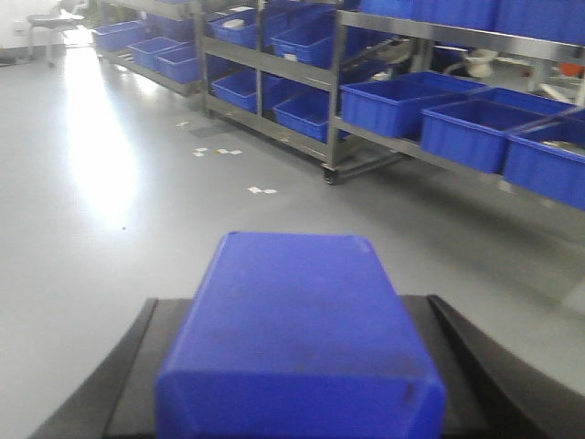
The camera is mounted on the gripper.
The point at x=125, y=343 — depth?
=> 0.09 m
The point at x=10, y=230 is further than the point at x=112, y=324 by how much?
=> 0.44 m
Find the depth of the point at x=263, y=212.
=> 2.14 m
